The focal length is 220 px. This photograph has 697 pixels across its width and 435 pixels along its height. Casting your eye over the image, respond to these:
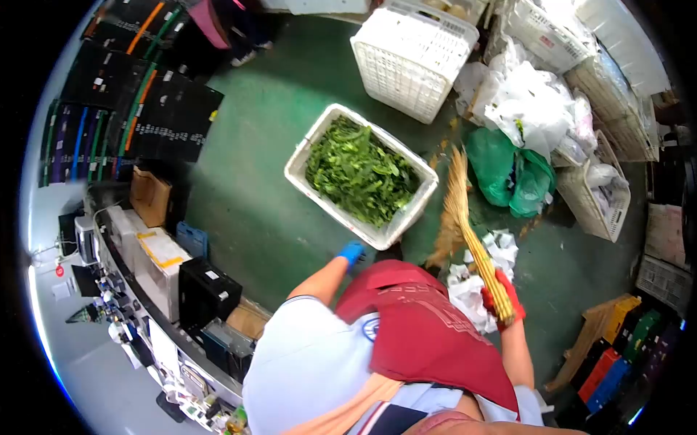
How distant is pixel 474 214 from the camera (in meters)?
1.188

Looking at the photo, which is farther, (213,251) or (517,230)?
(213,251)

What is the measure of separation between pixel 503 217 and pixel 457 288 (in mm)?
530

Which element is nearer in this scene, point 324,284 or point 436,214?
point 324,284

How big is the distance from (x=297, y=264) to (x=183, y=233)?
1.090m

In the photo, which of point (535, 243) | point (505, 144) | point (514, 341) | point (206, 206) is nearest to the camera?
point (514, 341)

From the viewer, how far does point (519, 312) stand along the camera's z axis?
14.24 inches

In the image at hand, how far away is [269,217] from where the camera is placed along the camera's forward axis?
55.31 inches

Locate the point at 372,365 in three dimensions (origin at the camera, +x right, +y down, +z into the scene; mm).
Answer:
(12, 132, 166)

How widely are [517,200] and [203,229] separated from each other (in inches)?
85.48

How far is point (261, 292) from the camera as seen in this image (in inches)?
61.27

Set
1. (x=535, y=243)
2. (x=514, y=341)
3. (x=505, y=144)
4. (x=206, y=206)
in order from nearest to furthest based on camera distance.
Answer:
1. (x=514, y=341)
2. (x=505, y=144)
3. (x=535, y=243)
4. (x=206, y=206)

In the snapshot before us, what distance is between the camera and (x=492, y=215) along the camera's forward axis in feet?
3.916

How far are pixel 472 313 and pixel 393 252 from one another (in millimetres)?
634

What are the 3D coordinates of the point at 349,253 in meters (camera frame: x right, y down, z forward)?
(-0.025, 0.096, 0.582)

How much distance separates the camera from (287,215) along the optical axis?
4.446 ft

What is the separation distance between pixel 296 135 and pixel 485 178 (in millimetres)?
1104

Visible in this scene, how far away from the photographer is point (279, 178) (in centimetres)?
133.0

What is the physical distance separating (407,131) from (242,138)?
112.6 cm

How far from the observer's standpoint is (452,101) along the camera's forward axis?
1.154 metres

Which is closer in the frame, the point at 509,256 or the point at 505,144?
the point at 505,144

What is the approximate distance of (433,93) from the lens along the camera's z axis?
78.1cm

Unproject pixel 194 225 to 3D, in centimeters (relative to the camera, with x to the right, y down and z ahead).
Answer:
(-138.0, 7.0, 148.9)
